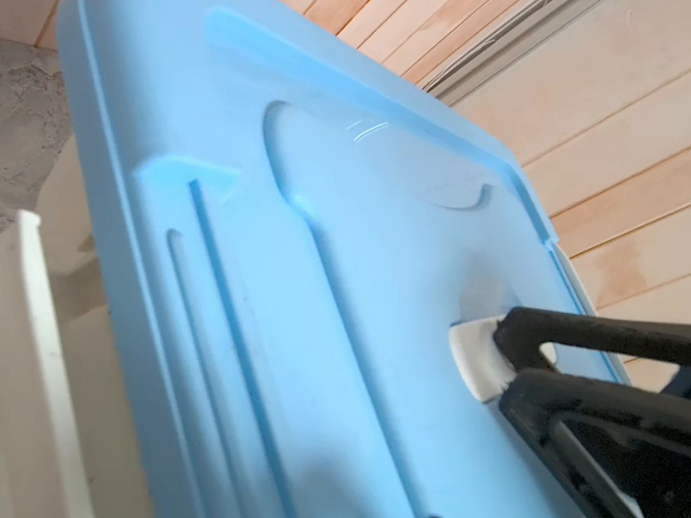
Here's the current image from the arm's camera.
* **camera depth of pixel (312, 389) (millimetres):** 105
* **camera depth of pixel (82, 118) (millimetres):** 94
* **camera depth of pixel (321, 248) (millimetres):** 132
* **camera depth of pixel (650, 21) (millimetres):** 671
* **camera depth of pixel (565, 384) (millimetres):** 163
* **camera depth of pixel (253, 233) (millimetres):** 109
